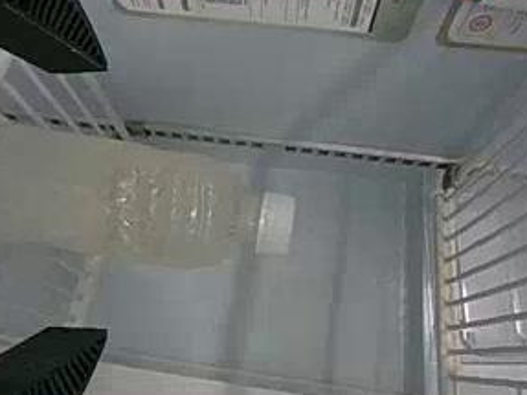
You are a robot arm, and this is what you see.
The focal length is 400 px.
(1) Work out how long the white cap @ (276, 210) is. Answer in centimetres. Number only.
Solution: 2.9
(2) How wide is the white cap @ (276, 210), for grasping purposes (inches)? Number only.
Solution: 0.6
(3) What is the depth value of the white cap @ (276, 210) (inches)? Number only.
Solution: 7.3
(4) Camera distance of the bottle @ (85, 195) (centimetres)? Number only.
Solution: 17.6
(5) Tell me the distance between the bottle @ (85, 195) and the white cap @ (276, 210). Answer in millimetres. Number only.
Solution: 86
